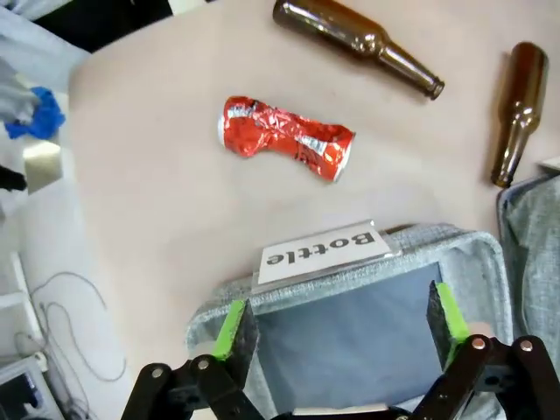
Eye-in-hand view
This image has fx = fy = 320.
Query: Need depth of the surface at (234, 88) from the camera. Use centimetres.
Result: 32.0 cm or so.
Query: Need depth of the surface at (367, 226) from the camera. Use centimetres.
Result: 29.8 cm or so.
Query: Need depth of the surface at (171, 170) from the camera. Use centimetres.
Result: 32.3 cm or so.
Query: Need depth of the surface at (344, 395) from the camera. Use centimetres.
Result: 30.7 cm or so.
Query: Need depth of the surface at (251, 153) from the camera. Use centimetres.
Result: 29.7 cm or so.
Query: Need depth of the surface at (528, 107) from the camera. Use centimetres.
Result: 25.5 cm or so.
